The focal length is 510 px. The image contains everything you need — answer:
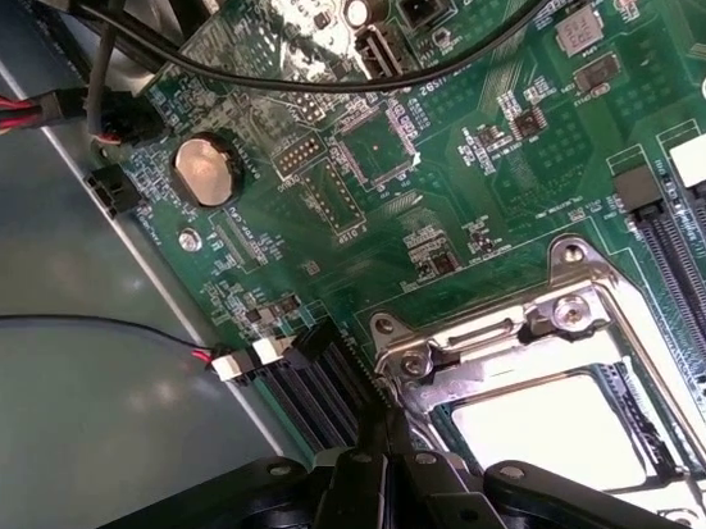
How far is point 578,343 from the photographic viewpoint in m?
0.125

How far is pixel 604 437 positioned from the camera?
0.133 m

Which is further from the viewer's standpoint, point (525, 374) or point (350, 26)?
point (525, 374)

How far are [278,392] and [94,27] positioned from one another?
130mm

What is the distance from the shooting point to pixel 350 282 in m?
0.152

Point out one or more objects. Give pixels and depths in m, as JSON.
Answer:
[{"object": "CPU socket", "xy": [575, 395], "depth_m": 0.131}, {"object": "coin cell battery", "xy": [205, 168], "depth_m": 0.148}, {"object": "motherboard", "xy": [472, 164], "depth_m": 0.124}]

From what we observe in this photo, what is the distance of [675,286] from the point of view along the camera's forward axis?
115 millimetres

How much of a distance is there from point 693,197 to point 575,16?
0.147 feet

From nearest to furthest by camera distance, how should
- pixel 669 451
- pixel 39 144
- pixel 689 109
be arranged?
pixel 689 109 < pixel 669 451 < pixel 39 144

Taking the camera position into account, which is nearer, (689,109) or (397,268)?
(689,109)

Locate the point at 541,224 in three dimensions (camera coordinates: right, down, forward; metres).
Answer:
(0.046, -0.010, 0.124)

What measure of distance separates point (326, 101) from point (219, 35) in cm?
3.4

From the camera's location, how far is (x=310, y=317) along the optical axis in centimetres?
16.4

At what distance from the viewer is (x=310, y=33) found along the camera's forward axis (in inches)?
4.94

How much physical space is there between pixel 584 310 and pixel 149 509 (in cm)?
10.5

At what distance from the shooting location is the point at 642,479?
5.29 inches

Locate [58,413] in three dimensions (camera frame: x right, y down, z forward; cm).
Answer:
(-8.0, 4.0, 13.3)

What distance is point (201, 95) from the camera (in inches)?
5.69
